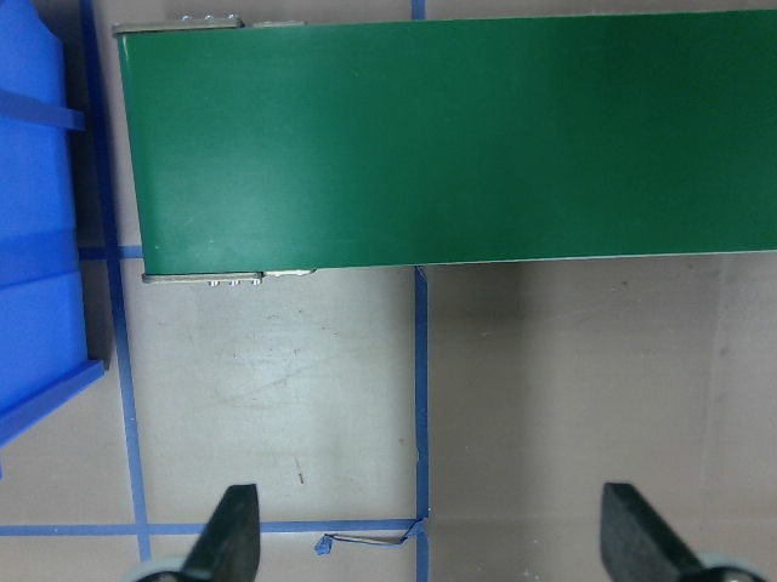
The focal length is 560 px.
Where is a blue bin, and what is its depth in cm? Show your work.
Location: (46, 369)
Opposite edges: (52, 35), (52, 410)
Size in pixels = 410 - 35 = 375 px
Real size ≈ 25.9 cm
Depth = focal length × real size / size in pixels = 560 × 25.9 / 375 = 38.7 cm
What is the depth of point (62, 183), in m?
0.406
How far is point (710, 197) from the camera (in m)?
0.366
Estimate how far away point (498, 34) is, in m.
0.347
